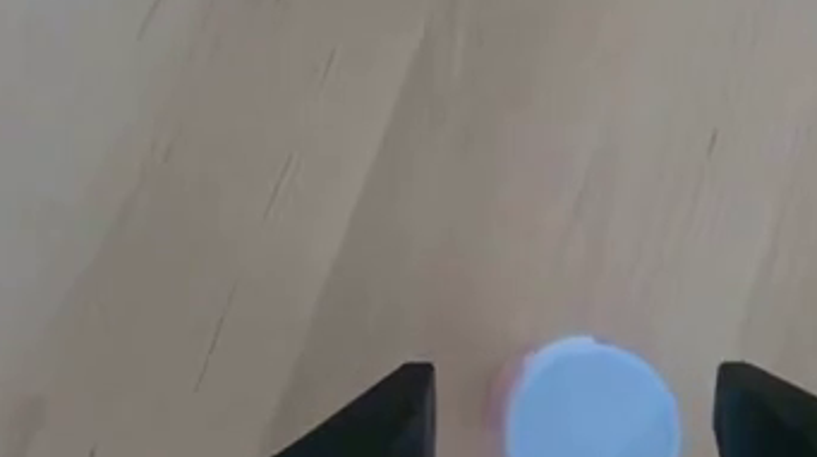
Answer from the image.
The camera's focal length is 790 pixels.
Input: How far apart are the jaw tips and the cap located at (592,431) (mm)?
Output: 9 millimeters
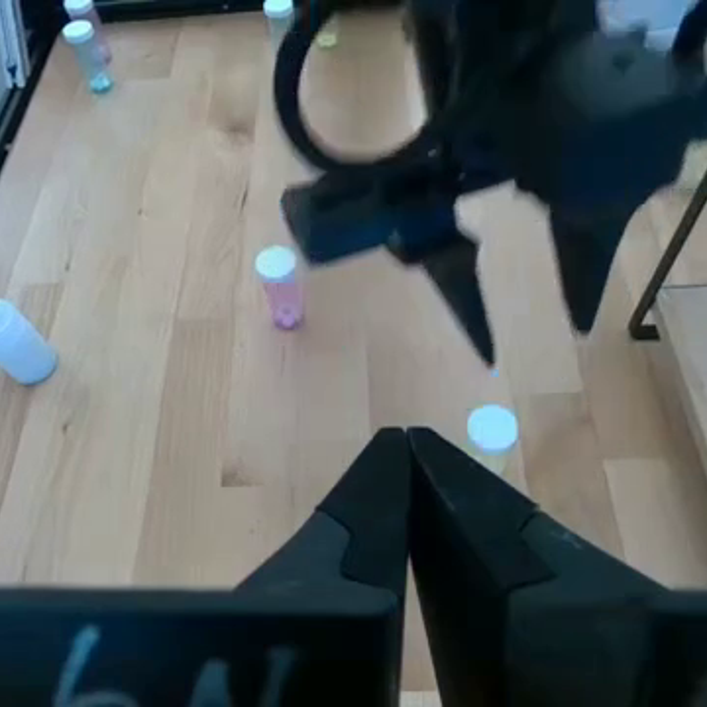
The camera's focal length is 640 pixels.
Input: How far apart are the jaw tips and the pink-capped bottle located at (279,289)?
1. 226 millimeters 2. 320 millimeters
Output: 2
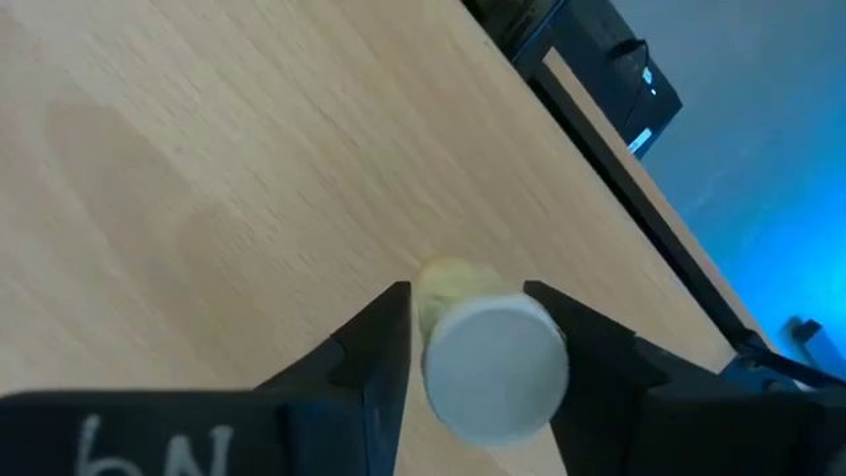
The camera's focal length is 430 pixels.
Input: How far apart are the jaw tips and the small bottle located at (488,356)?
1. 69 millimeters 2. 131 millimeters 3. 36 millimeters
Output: 3
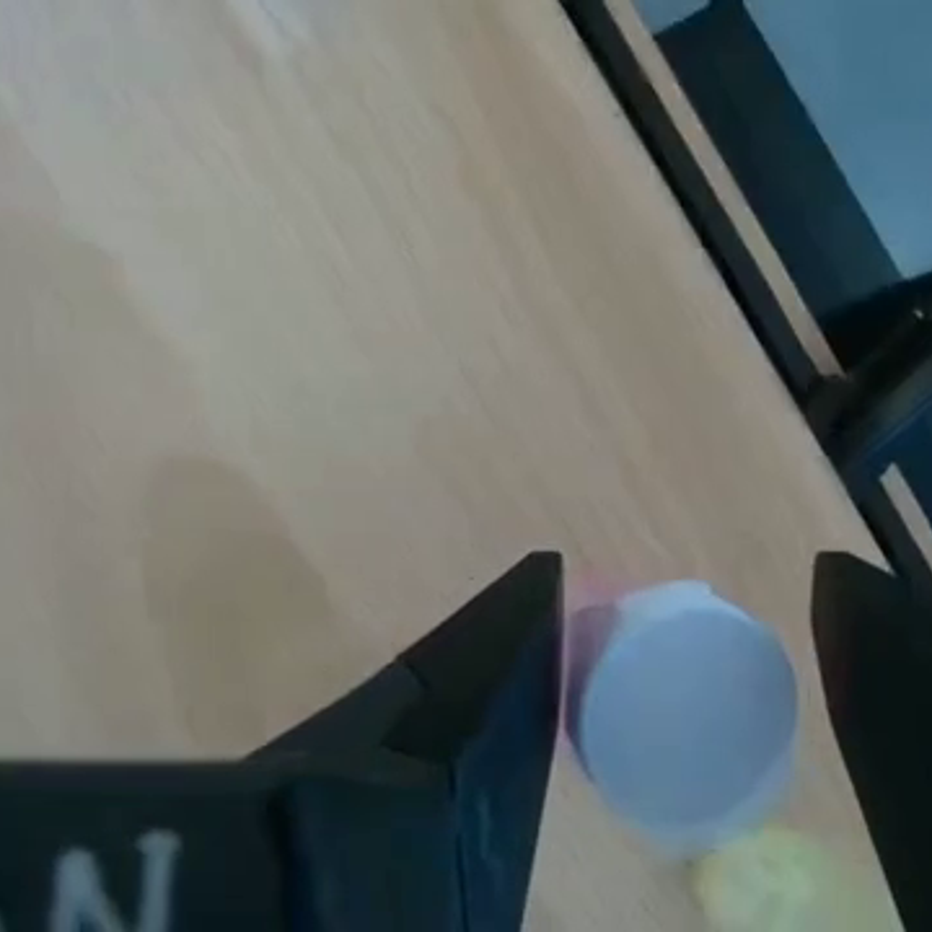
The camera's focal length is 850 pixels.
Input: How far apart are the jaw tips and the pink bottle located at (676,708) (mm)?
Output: 18 millimeters
